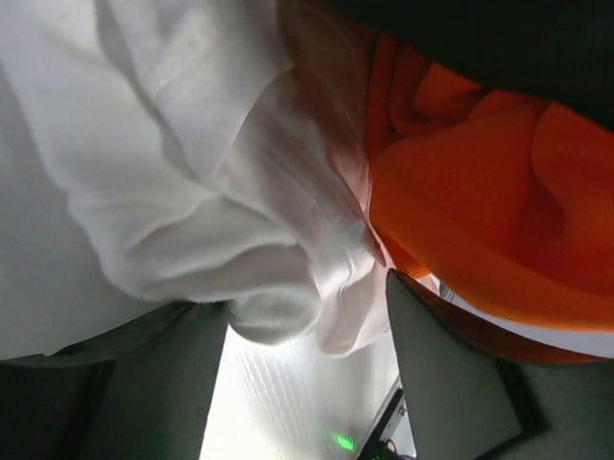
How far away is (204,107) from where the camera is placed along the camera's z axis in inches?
3.98

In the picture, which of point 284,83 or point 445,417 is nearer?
point 445,417

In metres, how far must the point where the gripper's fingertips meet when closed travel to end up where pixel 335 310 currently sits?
0.028

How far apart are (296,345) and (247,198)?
0.127 meters

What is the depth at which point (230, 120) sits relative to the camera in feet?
0.342

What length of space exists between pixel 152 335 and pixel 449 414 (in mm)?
68

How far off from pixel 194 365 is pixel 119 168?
2.26 inches

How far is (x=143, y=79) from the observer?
9.3 cm

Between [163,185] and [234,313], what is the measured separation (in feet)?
0.166

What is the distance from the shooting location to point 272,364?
20.1 centimetres

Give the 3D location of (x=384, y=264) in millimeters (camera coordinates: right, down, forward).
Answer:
(31, 13, 155)

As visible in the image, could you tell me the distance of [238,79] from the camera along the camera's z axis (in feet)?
0.342

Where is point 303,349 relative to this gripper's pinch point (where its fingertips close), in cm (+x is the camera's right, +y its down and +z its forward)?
(-0.2, 5.3, 7.7)

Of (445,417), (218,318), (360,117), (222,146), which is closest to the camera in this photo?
(445,417)

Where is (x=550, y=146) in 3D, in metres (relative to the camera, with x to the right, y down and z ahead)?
(0.071, -0.026, 0.110)

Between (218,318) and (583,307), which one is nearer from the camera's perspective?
(583,307)

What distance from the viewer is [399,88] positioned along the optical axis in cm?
14.8

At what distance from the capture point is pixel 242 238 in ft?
0.382

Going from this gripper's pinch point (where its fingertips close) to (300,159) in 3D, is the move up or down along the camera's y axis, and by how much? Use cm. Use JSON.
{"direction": "up", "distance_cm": 4.2}

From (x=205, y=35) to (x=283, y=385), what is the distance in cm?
18.6

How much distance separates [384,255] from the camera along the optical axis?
0.489ft

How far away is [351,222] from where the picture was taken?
13.5 cm

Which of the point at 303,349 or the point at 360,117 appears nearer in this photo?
the point at 360,117

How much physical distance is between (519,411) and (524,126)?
93 mm

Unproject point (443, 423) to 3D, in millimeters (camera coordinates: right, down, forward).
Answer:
(30, 43, 84)

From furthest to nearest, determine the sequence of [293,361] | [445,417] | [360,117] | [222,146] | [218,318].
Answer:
1. [293,361]
2. [360,117]
3. [218,318]
4. [222,146]
5. [445,417]

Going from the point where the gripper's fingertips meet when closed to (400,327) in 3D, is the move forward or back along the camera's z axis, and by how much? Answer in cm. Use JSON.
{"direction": "back", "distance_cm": 2.5}
